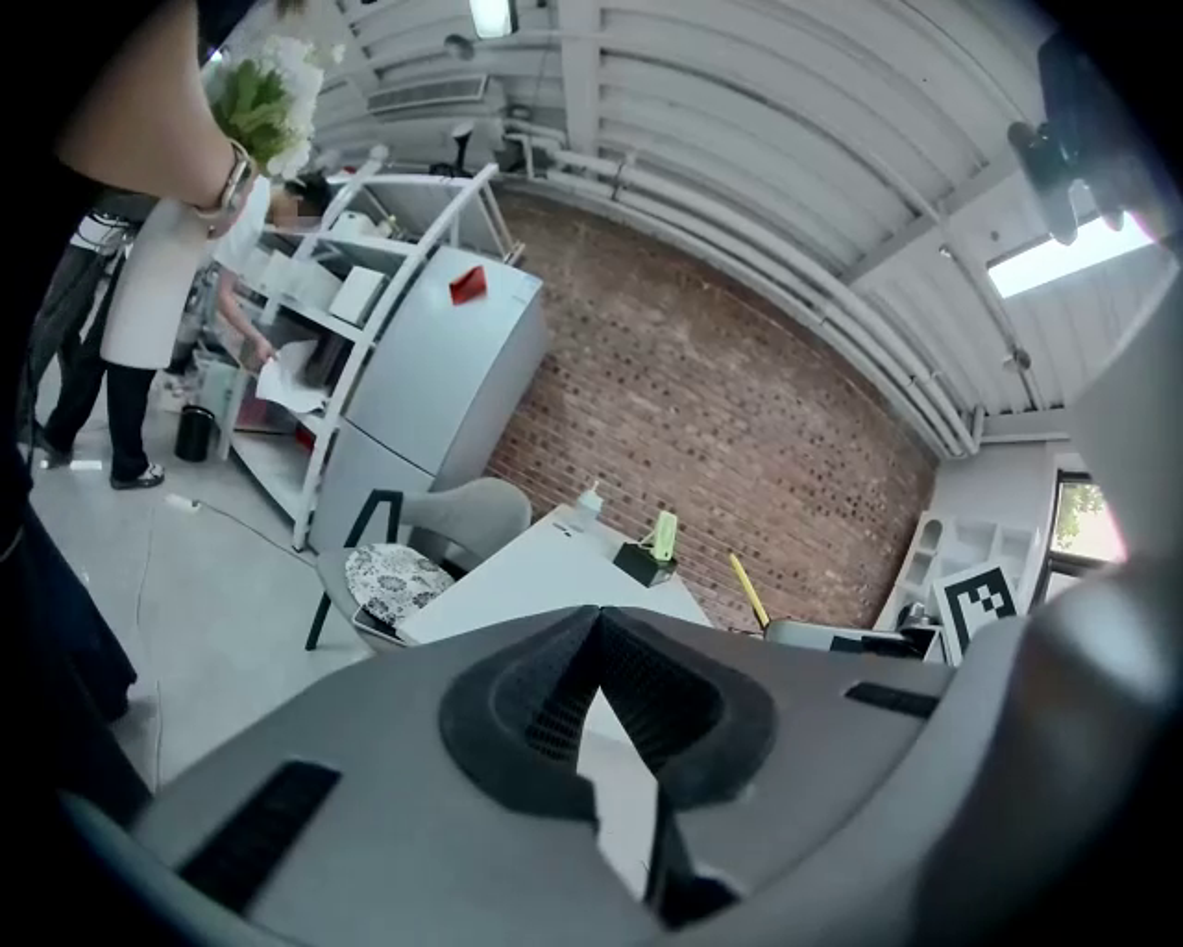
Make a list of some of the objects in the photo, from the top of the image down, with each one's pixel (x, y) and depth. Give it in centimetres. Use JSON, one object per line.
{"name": "white refrigerator", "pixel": [442, 385], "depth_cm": 93.9}
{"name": "grey chair", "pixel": [483, 516], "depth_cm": 92.2}
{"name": "patterned cushion", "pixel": [392, 583], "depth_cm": 63.4}

